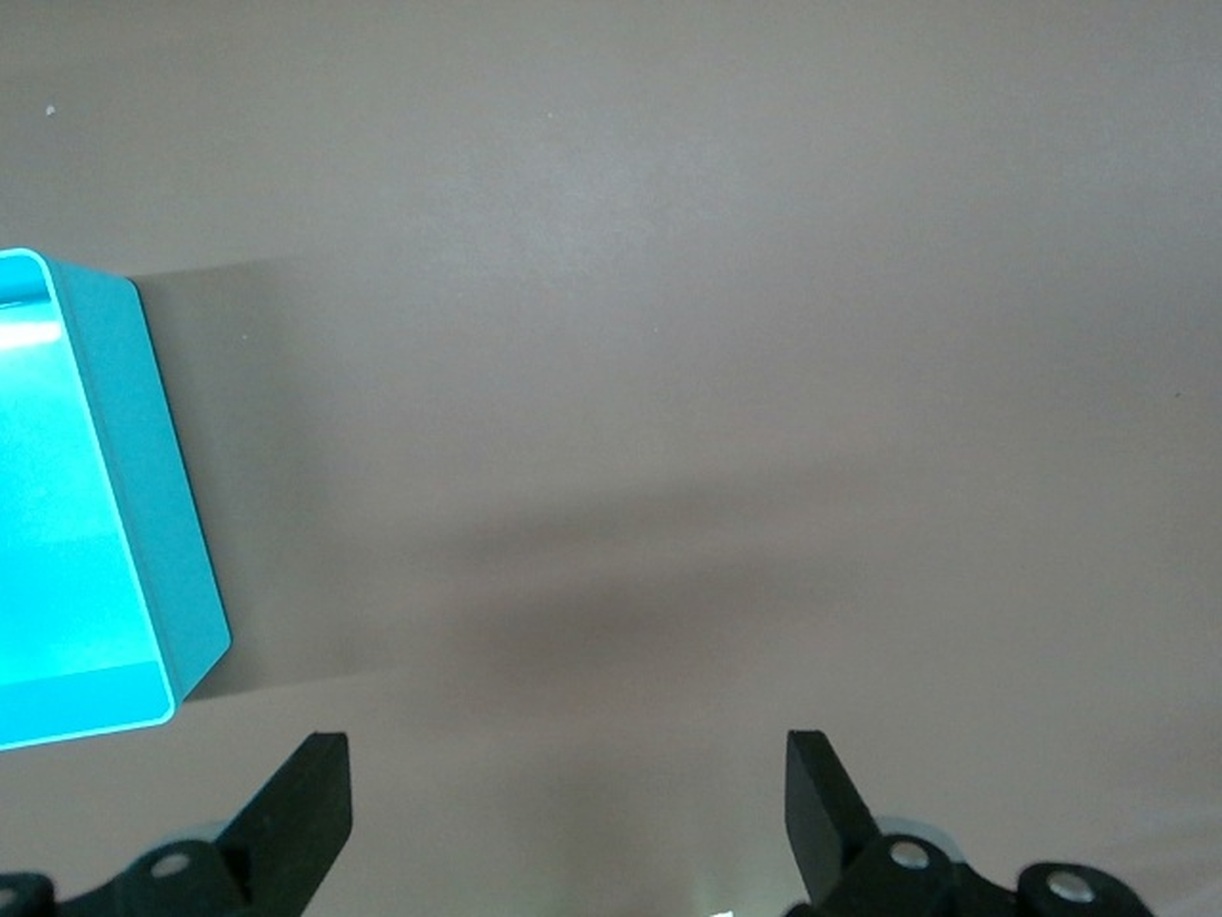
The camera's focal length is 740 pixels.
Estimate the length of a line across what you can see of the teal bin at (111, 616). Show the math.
Actual size ≈ 32.2 cm
Edge pixels: (114, 277), (114, 730)
Size in the image = 730 − 277 = 453 px
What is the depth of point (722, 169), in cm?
54.9
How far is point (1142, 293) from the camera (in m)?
0.574
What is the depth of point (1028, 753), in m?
0.651
